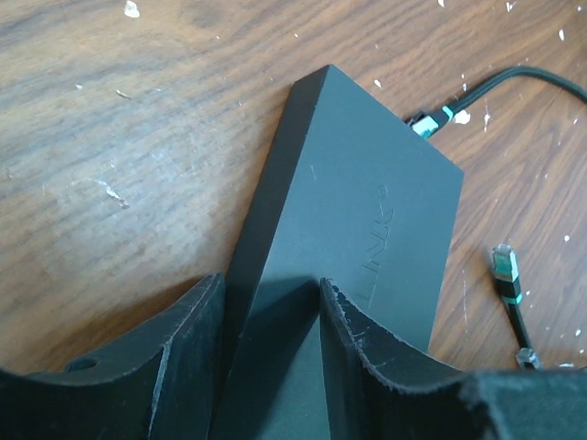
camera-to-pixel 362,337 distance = 8.8 centimeters
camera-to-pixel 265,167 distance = 16.6 centimeters
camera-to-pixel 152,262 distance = 14.1 centimeters
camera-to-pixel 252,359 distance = 13.3 centimeters
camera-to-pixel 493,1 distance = 28.2 centimeters
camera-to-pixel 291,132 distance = 15.9 centimeters
